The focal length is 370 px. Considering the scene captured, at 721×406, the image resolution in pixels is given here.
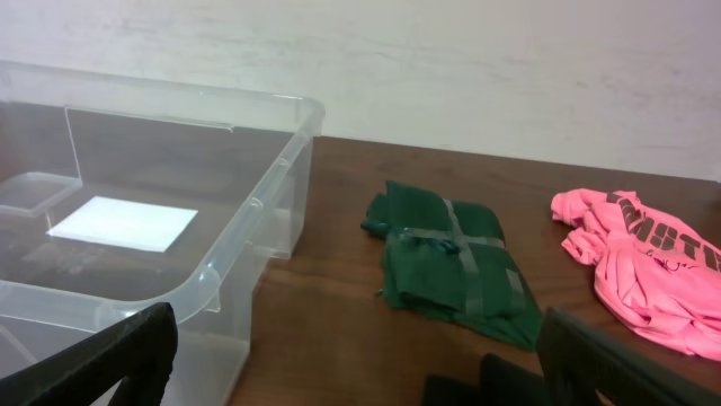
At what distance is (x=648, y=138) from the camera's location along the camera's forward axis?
571mm

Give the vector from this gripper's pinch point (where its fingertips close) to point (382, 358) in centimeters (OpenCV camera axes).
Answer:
(2.0, 8.4, 18.3)

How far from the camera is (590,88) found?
540 mm

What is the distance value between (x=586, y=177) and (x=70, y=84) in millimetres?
691

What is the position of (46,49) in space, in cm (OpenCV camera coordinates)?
(-50.2, -24.6, 58.6)

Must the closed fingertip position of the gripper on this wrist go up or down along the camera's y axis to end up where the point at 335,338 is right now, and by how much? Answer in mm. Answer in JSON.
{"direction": "down", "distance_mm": 74}

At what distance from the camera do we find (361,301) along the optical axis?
0.323 metres

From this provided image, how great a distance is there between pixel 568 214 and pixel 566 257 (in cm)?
6.0

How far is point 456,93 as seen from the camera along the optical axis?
562 mm

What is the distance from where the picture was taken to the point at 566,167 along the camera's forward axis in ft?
1.952

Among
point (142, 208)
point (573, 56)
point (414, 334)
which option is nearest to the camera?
point (414, 334)

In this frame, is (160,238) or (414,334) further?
(160,238)

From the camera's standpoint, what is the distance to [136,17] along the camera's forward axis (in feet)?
1.792

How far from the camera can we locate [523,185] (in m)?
0.531

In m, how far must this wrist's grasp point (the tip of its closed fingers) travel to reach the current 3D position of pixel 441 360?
0.215

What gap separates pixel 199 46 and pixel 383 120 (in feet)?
1.007

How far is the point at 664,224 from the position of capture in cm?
39.7

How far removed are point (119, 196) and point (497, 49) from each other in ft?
1.735

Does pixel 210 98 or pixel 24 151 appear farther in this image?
pixel 24 151

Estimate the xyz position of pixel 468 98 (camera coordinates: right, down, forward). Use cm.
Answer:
(17.2, -15.9, 56.6)

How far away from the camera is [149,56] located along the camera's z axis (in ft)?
1.889

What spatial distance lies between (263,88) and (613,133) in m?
0.561

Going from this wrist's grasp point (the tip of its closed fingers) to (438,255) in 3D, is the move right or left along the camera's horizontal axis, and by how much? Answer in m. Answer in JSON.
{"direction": "right", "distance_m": 0.070}

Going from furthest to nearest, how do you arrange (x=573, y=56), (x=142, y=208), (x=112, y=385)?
(x=573, y=56) > (x=142, y=208) > (x=112, y=385)

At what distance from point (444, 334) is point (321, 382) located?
10.8cm

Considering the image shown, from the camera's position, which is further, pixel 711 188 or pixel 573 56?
pixel 711 188

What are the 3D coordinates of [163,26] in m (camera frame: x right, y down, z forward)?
(-0.293, -0.266, 0.550)
